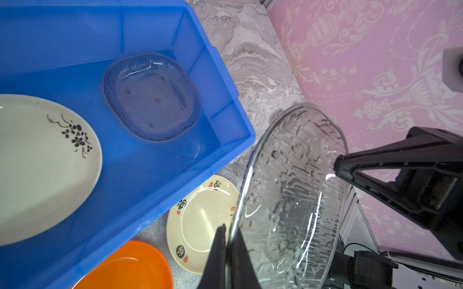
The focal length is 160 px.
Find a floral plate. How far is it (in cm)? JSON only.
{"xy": [45, 167], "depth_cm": 19.8}
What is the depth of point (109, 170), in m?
0.237
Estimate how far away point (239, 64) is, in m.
0.439
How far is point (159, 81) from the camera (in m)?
0.301
